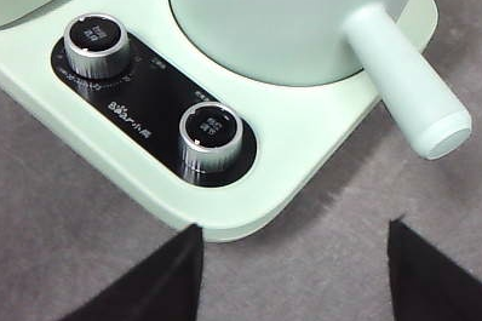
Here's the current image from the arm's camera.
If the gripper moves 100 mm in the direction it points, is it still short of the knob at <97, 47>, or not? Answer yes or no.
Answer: Yes
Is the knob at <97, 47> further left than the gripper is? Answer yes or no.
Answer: Yes
